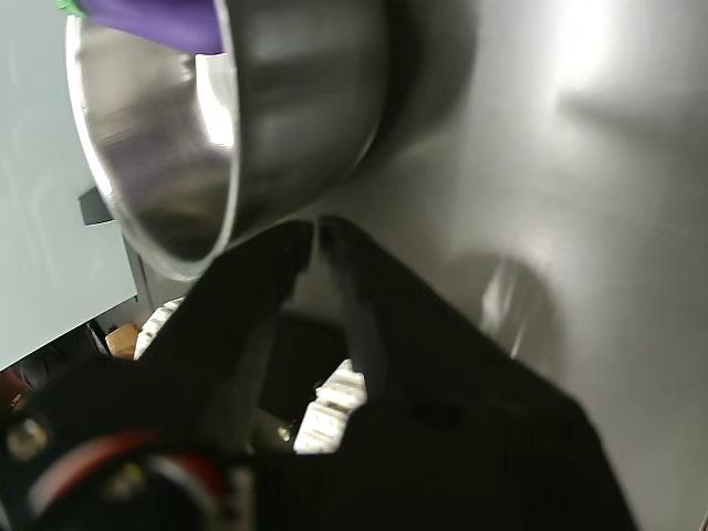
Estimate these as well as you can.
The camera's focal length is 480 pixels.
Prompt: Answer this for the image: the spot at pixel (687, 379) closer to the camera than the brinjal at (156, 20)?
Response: yes

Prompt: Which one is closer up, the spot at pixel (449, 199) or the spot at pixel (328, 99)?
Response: the spot at pixel (328, 99)

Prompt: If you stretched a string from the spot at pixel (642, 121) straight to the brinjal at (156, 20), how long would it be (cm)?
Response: about 24.7 centimeters

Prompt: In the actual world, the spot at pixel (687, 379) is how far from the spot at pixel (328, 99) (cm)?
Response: about 20.3 centimeters

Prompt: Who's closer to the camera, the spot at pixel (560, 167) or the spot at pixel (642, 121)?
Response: the spot at pixel (642, 121)

